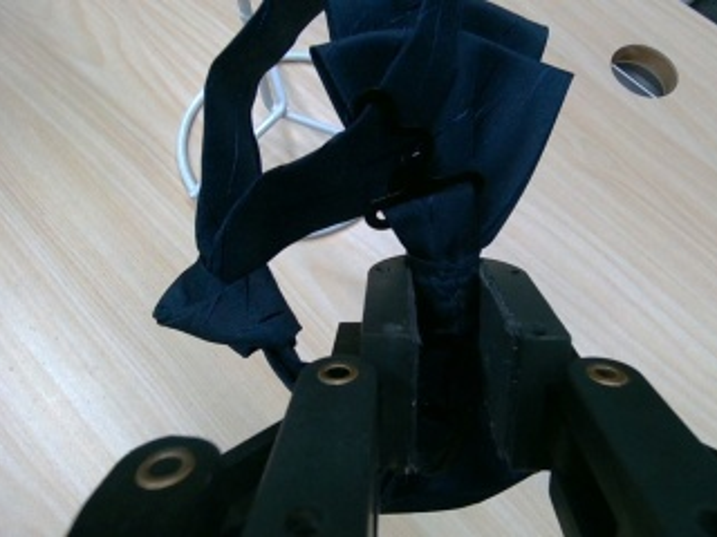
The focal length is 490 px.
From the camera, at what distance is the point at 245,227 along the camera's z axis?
9.2 centimetres

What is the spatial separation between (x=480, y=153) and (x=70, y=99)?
322mm

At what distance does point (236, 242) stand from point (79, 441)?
20.7cm

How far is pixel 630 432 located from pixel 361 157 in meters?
0.060

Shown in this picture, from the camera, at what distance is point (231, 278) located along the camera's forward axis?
0.096m

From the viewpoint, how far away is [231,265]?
95mm

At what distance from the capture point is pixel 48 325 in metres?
0.267

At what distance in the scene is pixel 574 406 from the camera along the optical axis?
65 millimetres

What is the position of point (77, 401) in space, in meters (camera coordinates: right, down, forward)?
(-0.138, 0.066, 0.252)

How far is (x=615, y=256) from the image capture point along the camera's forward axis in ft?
0.917

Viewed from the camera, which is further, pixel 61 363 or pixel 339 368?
pixel 61 363

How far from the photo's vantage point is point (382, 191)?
9.0cm

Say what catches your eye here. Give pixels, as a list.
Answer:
- dark bow tie (397, 144)

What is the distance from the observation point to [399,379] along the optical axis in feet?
0.246

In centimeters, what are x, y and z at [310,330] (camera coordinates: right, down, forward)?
(-2.5, 3.3, 26.4)

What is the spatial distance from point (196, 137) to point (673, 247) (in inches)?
11.89

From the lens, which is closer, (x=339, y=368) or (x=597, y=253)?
(x=339, y=368)

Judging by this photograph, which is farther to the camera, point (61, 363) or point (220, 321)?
point (61, 363)
